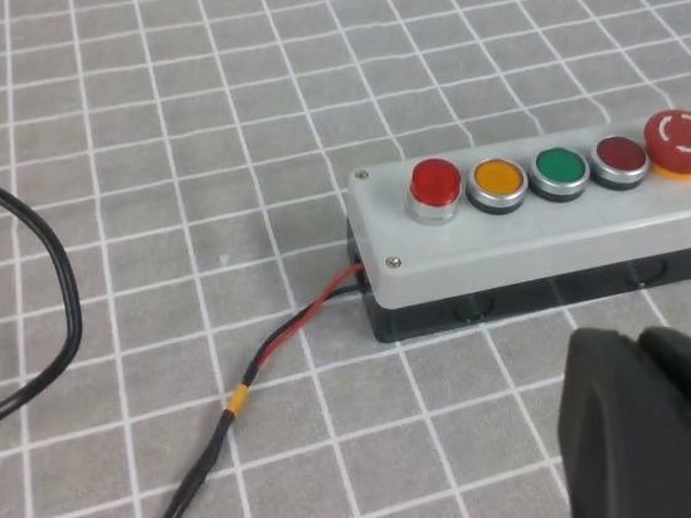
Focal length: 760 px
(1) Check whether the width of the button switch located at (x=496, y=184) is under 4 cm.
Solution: Yes
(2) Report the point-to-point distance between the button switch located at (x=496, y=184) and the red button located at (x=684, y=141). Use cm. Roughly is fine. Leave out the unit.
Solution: 10
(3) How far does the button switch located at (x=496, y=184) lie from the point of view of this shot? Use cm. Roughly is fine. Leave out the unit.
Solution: 37
